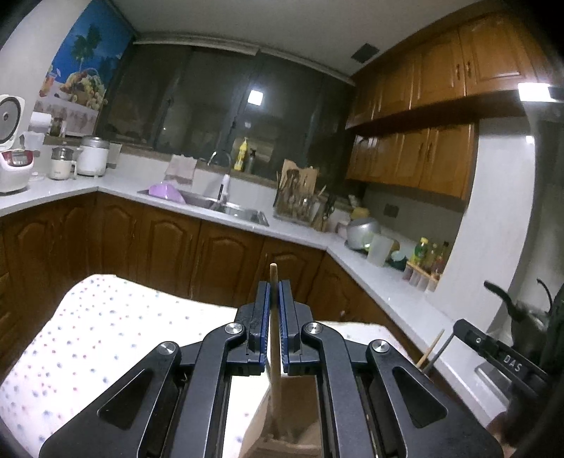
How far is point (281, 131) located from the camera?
5.667 ft

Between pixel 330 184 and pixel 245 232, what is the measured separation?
1.047m

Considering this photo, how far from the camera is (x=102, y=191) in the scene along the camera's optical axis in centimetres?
98.4

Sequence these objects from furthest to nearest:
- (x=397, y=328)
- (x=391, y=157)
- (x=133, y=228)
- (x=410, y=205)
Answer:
(x=410, y=205)
(x=391, y=157)
(x=133, y=228)
(x=397, y=328)

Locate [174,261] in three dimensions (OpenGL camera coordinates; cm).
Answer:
(-55.2, -16.8, -115.3)

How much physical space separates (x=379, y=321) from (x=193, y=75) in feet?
7.252

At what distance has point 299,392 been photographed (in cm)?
17.1

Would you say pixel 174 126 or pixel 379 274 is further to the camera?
pixel 174 126

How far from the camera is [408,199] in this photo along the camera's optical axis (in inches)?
52.05

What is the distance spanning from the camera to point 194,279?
1195 mm

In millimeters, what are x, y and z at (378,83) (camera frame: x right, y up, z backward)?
(801, 1112, -1203)

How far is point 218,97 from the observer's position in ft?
5.234

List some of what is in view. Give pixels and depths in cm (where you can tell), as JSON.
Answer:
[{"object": "wooden holder", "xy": [282, 433]}, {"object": "spotted cloth", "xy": [105, 328], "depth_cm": 27.5}, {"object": "wooden chopstick", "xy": [274, 337]}]

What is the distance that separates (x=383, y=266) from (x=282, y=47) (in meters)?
1.938

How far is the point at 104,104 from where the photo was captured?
134.4 cm

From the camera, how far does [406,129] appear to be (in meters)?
1.090

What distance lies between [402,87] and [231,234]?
1.373 m

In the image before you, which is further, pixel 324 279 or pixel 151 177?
pixel 151 177
